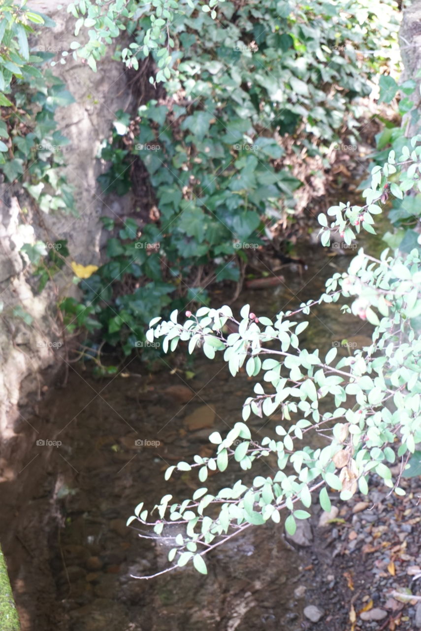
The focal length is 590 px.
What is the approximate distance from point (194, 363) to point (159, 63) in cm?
178

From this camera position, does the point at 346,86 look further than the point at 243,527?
Yes

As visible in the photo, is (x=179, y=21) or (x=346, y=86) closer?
(x=179, y=21)

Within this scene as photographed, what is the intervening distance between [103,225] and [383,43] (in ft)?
7.58

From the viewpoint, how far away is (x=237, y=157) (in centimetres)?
333

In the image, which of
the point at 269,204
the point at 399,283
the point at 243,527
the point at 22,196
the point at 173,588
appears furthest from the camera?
the point at 269,204

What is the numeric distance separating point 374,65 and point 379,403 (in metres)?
3.85

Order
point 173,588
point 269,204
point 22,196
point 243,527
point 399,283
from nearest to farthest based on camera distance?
point 399,283
point 243,527
point 173,588
point 22,196
point 269,204

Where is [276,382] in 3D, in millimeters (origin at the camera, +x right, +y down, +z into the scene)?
(118, 119, 1038)

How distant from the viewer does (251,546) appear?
2.26 meters

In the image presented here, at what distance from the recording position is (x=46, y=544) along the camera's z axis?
232cm

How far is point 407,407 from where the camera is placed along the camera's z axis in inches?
35.0

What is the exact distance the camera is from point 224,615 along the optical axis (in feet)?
6.52

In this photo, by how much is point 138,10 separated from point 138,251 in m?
1.25

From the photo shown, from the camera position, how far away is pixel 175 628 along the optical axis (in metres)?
1.96

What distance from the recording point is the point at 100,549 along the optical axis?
230 centimetres

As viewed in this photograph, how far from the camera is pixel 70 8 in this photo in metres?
1.65

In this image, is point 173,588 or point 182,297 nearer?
point 173,588

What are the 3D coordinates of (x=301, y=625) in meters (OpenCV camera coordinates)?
(0.30, 1.01, 1.92)

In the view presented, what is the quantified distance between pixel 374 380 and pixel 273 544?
5.03 ft

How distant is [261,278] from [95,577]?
7.84ft

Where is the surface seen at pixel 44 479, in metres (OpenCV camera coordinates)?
(-0.76, 0.75, 2.67)

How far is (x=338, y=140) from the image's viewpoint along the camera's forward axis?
4.56m
